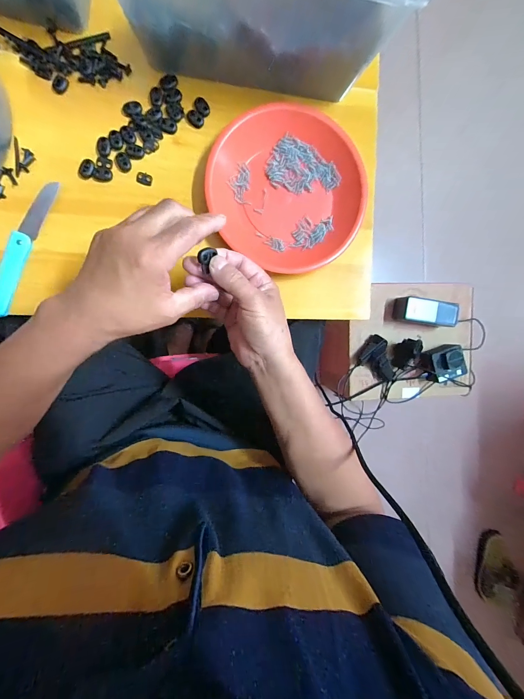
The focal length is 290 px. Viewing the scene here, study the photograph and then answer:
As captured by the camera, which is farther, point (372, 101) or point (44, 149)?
point (372, 101)

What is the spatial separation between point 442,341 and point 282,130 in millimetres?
640

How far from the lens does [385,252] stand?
1.14 meters

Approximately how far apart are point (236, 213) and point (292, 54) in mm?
176

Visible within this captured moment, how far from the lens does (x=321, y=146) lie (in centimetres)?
37.4

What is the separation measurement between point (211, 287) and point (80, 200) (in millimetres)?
216

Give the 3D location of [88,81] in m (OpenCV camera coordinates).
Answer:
(-0.205, -0.316, 0.348)

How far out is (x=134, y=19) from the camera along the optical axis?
296mm

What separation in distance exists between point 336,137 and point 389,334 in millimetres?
474

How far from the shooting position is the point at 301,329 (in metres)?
0.44

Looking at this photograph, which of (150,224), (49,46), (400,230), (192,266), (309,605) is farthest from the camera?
(400,230)

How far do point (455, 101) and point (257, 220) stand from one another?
3.054 feet

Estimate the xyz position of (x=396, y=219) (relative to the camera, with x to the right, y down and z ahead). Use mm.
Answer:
(483, -465, 1060)

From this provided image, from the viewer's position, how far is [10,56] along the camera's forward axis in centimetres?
33.6

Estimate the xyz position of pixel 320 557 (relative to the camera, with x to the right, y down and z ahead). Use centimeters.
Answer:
(5.1, 18.1, 25.7)

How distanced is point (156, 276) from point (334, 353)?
0.58m

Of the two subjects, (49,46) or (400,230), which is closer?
(49,46)

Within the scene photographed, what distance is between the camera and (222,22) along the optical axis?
30.5 centimetres

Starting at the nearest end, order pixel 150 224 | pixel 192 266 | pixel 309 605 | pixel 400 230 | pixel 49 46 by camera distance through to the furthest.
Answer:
pixel 309 605
pixel 150 224
pixel 192 266
pixel 49 46
pixel 400 230

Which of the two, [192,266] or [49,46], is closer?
[192,266]

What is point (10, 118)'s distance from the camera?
1.115 feet

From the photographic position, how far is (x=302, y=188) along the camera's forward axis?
38.1 centimetres

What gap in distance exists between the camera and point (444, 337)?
0.75 m
